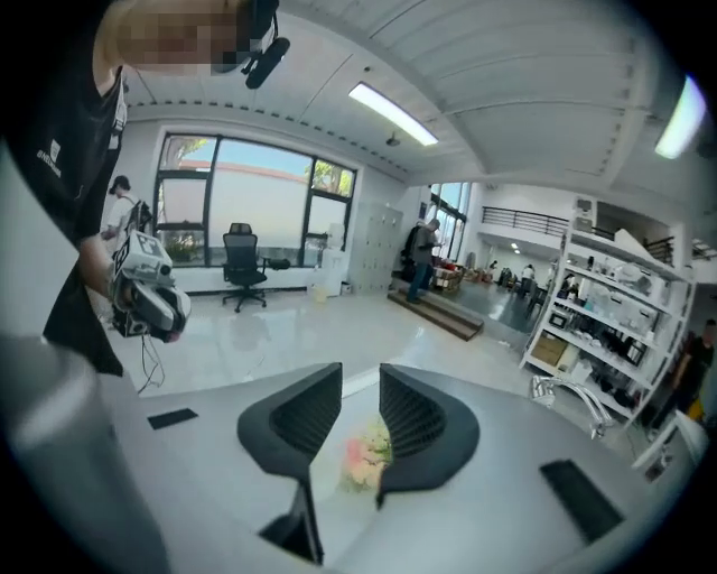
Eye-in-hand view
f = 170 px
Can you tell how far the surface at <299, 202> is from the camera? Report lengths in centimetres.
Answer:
286 cm
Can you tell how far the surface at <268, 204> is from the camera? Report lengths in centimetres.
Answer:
258 cm
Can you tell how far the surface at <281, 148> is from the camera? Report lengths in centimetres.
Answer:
232 cm
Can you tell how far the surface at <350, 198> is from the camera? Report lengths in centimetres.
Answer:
333 cm
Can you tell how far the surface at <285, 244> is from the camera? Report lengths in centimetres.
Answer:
297 cm
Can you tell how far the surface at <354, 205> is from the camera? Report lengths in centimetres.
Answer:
330 cm
